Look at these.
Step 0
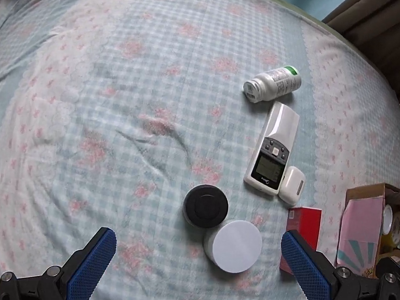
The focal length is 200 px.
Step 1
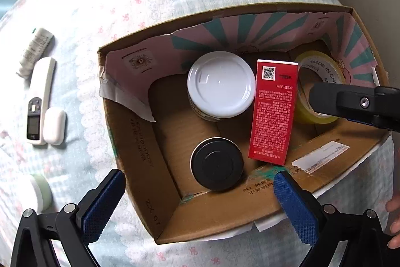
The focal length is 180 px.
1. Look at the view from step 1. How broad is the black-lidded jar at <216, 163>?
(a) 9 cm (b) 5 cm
(b)
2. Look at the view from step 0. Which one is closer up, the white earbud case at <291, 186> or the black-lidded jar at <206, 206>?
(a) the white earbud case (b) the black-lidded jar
(b)
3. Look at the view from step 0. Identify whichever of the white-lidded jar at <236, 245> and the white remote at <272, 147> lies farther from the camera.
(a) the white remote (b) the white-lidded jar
(a)
